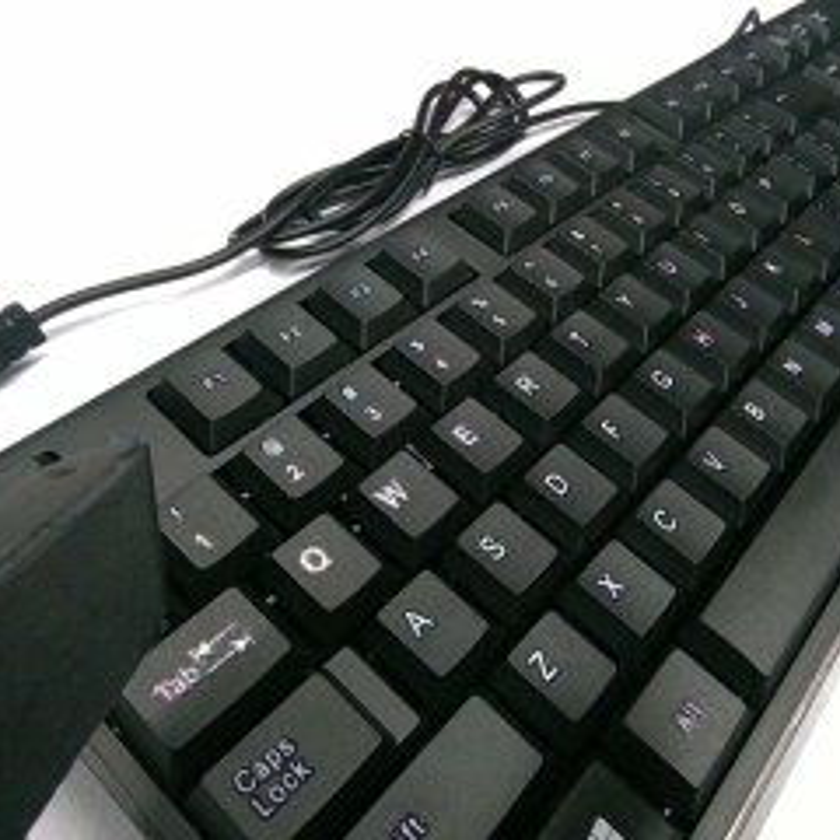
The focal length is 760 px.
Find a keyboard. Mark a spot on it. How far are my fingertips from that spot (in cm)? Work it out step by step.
Where the fingertips would meet: pixel (519, 470), depth: about 11.4 cm
Keyboard: pixel (530, 449), depth: about 14.8 cm
Forward = object depth - fingertip depth = 14.8 - 11.4 = 3.4 cm
Right of the fingertips: about 0.5 cm
Down from the fingertips: about -0.2 cm
Straight-line distance = sqrt(forward^2 + right^2 + down^2) = sqrt(3.4^2 + 0.5^2 + (-0.2)^2) = 3.4 cm
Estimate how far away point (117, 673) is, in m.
0.078
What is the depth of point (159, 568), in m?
0.086
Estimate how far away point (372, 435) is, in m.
0.140
